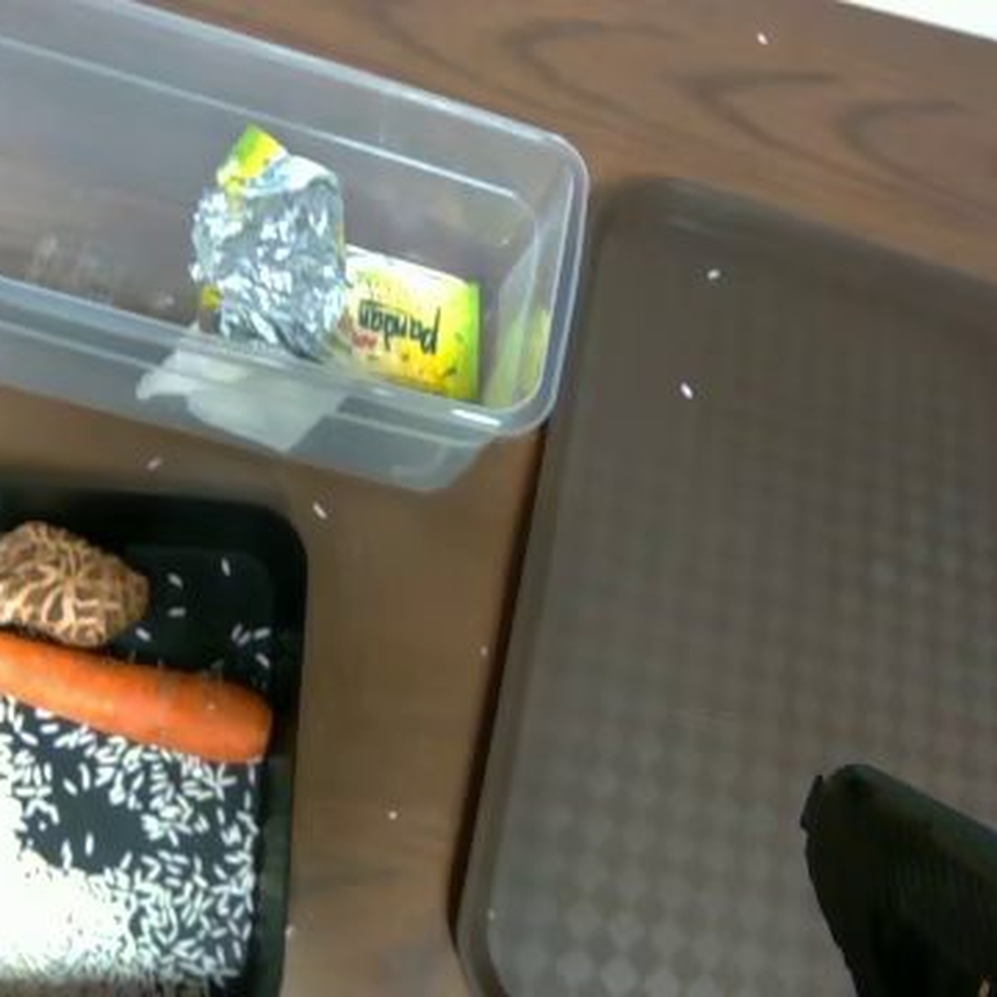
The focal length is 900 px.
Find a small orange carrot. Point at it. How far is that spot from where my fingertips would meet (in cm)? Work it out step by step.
Where the fingertips would meet: pixel (377, 818), depth ≈ 9.5 cm
Small orange carrot: pixel (192, 715), depth ≈ 32.2 cm
Forward = object depth − fingertip depth = 32.2 − 9.5 = 22.7 cm
Right of the fingertips ≈ -6.8 cm
Down from the fingertips ≈ 4.4 cm
Total distance = √(forward² + right² + down²) = √(22.7² + (-6.8)² + 4.4²) = 24.1 cm
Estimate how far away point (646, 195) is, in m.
0.466
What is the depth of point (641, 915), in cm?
35.4
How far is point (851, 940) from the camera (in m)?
0.088
